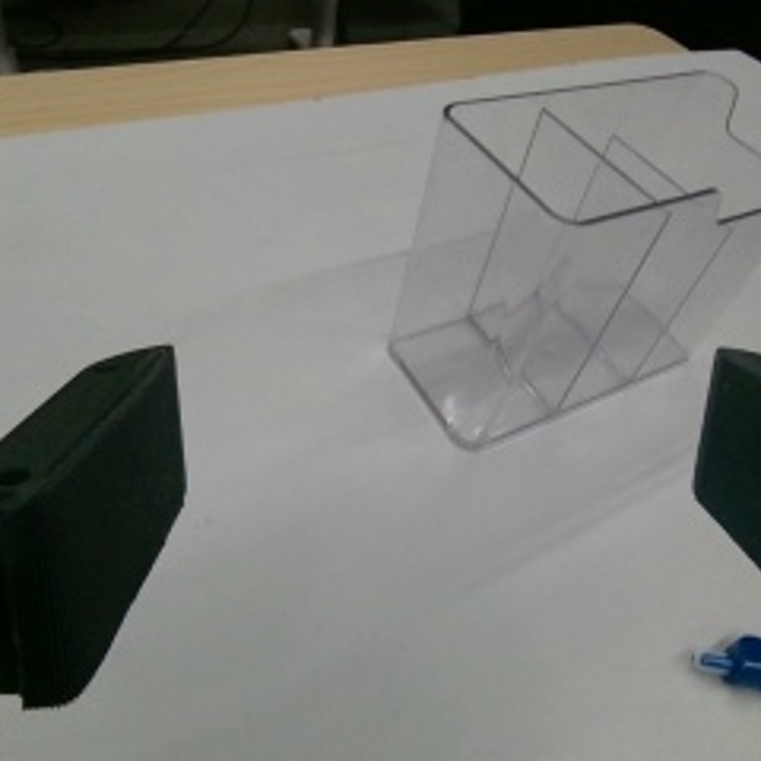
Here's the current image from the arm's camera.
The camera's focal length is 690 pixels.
**Question:** Confirm or deny: the organizer is wider than 200 millimeters. Reply YES or NO.
**Answer:** NO

**Question:** How far back from the lens is the blue pen in millimetres? Digits only.
**Answer:** 204

**Question:** how far is the blue pen at [759, 664] from the organizer at [543, 312] in real life
I need it in millimetres. Digits only.
**Answer:** 123

**Question:** Camera distance of the organizer in millimetres? Digits only.
**Answer:** 197

